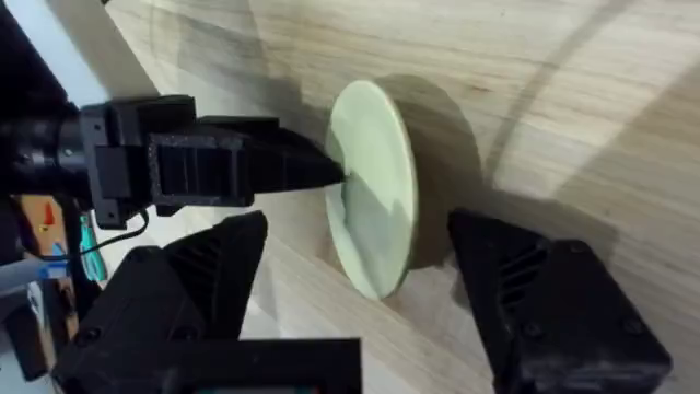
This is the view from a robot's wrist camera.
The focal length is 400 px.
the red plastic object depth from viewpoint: 1142 mm
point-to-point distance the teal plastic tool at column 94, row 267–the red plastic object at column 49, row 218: 625 mm
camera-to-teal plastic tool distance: 687 mm
